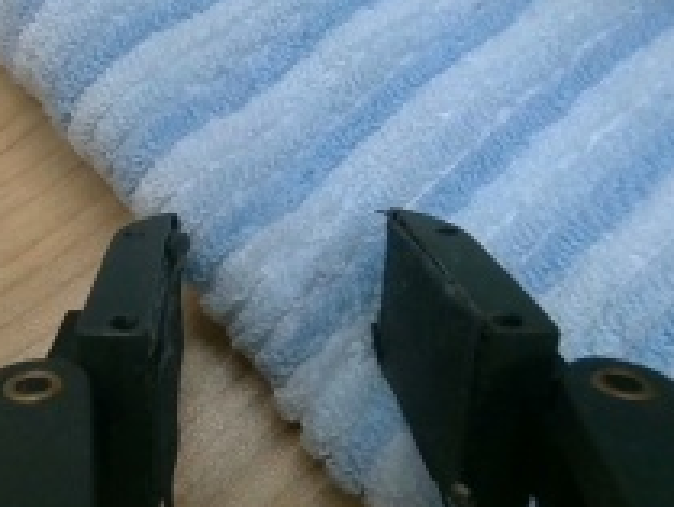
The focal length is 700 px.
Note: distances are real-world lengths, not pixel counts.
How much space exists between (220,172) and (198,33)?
0.027 metres

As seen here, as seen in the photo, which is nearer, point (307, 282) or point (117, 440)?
point (117, 440)

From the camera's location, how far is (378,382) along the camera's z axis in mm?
95

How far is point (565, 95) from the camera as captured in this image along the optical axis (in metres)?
0.122

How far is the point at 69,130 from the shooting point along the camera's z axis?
0.363ft

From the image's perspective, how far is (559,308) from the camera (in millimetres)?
102

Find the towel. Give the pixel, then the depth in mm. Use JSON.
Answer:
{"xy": [495, 88], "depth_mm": 119}

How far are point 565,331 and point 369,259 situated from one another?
0.091 ft

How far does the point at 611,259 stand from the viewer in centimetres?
10.7

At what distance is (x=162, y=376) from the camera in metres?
0.075

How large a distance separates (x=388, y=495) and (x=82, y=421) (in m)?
0.045

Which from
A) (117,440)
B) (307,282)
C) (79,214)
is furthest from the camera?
(79,214)

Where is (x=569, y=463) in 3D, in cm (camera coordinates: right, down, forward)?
(2.1, 1.9, 7.0)

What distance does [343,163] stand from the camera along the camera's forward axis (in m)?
0.104

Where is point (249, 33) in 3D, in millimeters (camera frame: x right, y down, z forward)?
(-14, -36, 114)

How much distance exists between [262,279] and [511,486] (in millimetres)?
39

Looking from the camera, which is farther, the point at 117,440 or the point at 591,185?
the point at 591,185

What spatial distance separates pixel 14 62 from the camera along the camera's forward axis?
118 mm
